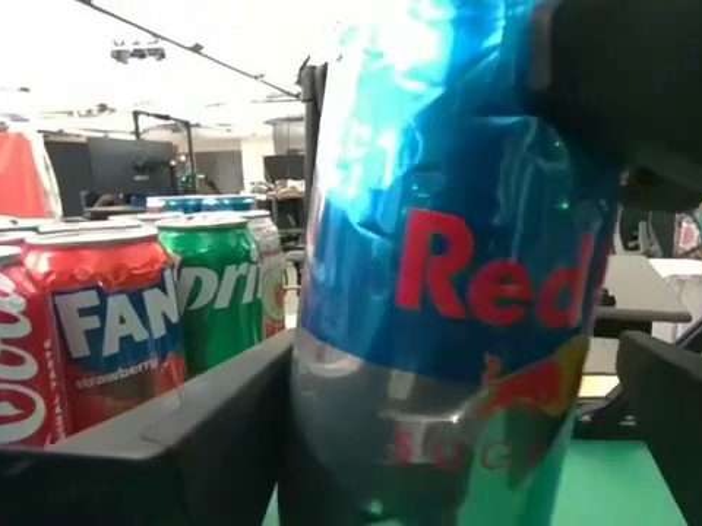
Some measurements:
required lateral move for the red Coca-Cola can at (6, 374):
left
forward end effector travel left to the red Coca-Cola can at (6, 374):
3.4 centimetres
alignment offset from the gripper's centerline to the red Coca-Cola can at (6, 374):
left: 14.5 centimetres, then down: 3.0 centimetres
